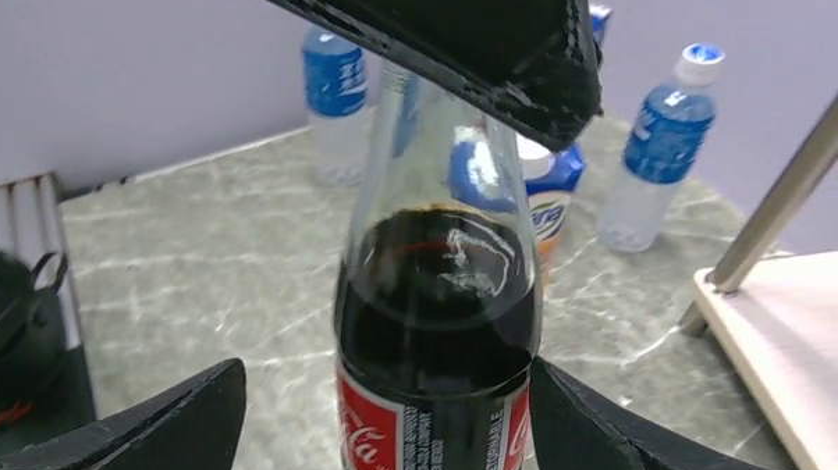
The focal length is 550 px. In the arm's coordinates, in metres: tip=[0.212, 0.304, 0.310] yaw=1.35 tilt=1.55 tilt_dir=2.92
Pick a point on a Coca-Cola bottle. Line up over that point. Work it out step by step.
Coca-Cola bottle: pixel (437, 312)
Going straight down, the gripper lands at: (383, 373)
Error right in the image ≈ 0.014 m
Error up in the image ≈ 0.001 m
Image right, in the arm's axes = (cos(yaw), sin(yaw)) = (cos(1.35), sin(1.35)) = (0.219, 0.976)
Image up, in the arm's axes = (-sin(yaw), cos(yaw)) = (-0.976, 0.219)
Move = error right * image right + error up * image up = 0.014 * (0.219, 0.976) + 0.001 * (-0.976, 0.219) = (0.002, 0.014) m
Goal = tip + move = (0.212, 0.304) + (0.002, 0.014) = (0.214, 0.318) m
Length of the move = sqrt(0.002^2 + 0.014^2) = 0.014 m
Lined up before moving (within 0.02 m)? 0.014 < 0.02, so yes
